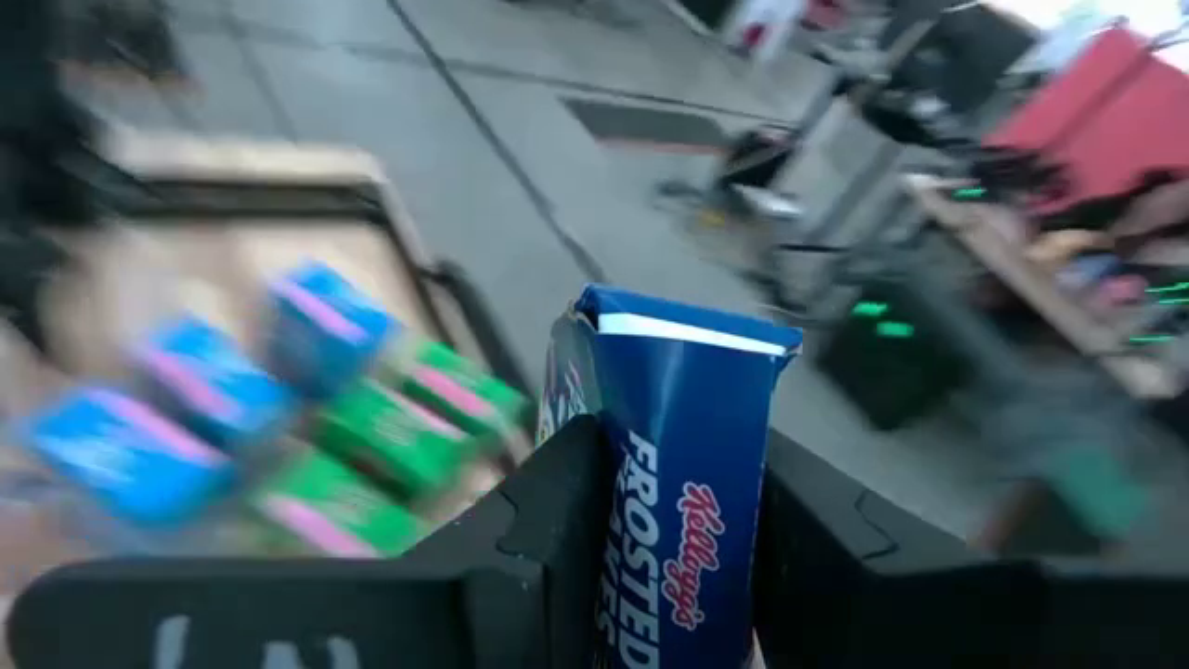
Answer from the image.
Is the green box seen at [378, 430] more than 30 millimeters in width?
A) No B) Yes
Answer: B
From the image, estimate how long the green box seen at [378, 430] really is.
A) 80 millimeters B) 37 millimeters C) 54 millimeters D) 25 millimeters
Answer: A
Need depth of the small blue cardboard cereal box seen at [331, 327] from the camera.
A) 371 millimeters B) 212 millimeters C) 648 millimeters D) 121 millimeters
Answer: A
